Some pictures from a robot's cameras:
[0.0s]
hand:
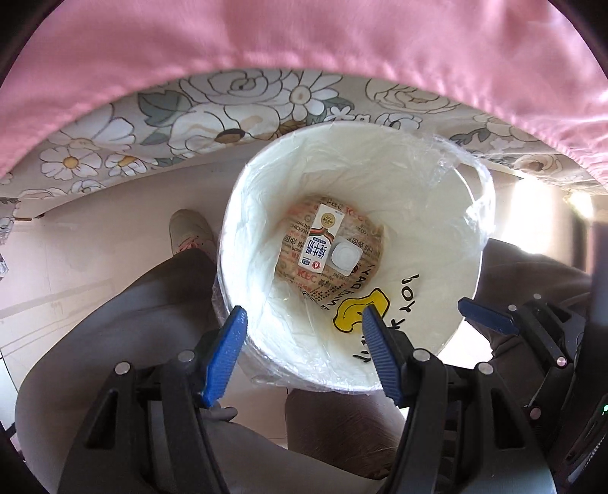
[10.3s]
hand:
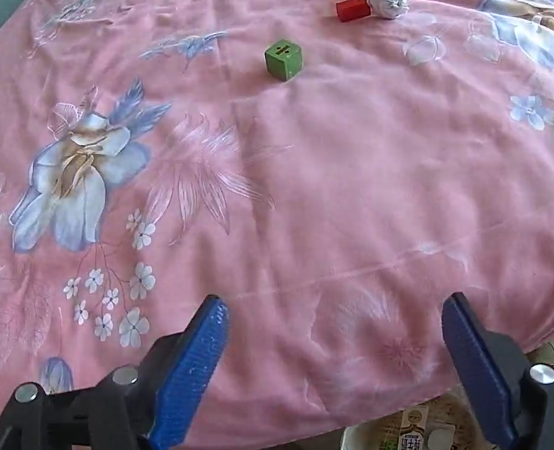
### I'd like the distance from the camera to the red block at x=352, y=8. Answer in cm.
40 centimeters

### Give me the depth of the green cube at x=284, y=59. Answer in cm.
36 centimeters

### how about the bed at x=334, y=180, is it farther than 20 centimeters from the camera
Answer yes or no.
Yes

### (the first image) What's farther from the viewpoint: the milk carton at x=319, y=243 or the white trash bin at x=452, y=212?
The milk carton

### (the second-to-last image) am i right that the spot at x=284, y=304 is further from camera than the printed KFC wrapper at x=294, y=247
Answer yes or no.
No

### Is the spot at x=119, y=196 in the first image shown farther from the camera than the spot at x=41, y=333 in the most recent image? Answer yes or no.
Yes

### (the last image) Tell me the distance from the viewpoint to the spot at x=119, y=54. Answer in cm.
49 centimeters

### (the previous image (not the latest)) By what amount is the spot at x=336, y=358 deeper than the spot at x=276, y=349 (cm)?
4 centimeters

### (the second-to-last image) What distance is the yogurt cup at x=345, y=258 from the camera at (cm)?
42 centimeters

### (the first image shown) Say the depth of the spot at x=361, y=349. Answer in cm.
25 centimeters

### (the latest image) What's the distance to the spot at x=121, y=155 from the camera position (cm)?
37 centimeters

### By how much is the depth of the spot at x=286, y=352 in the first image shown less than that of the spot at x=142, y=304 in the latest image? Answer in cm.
8 centimeters

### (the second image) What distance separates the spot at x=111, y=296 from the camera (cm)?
29 centimeters

